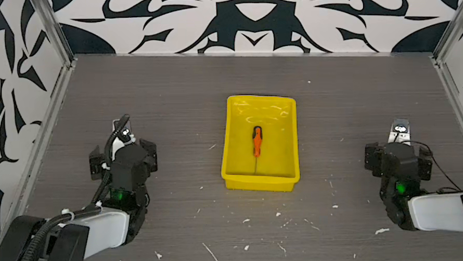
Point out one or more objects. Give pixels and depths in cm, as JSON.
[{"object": "orange black screwdriver", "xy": [257, 133], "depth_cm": 102.7}, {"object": "yellow plastic bin", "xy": [275, 168], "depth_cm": 99.0}]
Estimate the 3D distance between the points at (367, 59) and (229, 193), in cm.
62.9
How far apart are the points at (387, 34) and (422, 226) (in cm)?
70.4
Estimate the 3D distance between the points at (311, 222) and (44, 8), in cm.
91.4
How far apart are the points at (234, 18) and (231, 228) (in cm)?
60.2
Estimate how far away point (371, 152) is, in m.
0.900
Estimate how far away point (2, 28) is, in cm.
97.0
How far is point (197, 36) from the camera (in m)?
1.230
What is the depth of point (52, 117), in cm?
114.9
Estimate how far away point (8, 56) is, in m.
0.978
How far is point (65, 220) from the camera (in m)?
0.515
